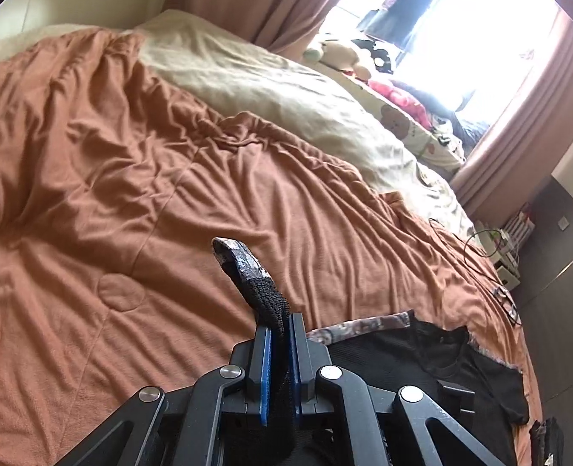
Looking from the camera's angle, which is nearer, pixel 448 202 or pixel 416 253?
pixel 416 253

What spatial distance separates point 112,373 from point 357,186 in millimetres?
553

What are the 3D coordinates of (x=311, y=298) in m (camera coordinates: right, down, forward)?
(0.033, 0.085, 0.332)

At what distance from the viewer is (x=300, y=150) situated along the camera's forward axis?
56.4 cm

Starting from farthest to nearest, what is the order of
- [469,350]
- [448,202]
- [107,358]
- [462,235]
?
[448,202] > [462,235] > [469,350] > [107,358]

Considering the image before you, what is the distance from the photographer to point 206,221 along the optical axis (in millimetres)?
321

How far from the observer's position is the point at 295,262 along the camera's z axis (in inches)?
13.78

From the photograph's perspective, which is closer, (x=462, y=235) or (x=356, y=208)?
(x=356, y=208)

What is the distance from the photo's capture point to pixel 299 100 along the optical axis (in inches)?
24.90

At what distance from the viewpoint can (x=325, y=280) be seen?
363mm

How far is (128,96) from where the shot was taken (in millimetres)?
369

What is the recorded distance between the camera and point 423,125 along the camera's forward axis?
4.208 ft

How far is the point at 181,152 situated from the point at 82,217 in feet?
0.703

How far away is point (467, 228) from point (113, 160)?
3.791 ft

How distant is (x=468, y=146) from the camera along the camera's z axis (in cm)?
143.0

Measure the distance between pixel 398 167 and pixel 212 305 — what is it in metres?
0.824

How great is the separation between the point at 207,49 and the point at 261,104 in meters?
0.325

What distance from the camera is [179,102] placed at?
42.8 centimetres

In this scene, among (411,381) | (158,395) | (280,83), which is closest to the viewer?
(158,395)

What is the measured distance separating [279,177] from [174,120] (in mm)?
225

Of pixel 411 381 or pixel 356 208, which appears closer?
pixel 411 381

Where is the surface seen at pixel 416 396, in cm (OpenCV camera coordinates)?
(4.3, 5.1, 6.4)

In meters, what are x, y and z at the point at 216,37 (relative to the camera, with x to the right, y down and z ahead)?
(-0.220, -0.651, 0.667)
